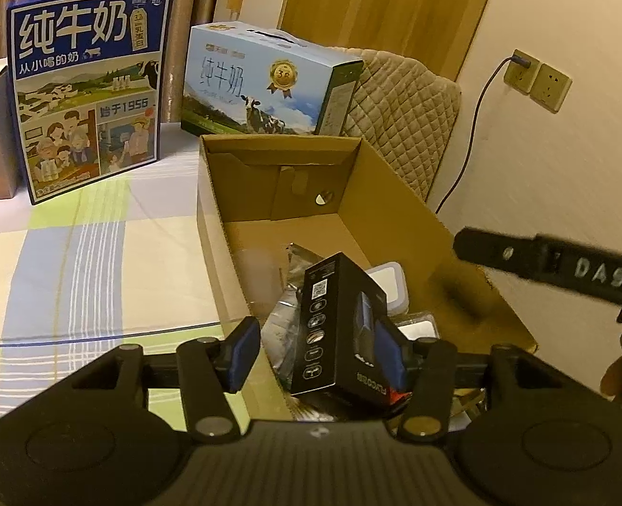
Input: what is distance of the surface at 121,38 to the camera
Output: 13.3 inches.
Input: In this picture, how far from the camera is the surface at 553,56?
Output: 21.2 inches.
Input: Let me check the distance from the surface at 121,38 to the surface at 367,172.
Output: 14.4 inches.
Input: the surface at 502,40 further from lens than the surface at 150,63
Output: Yes.
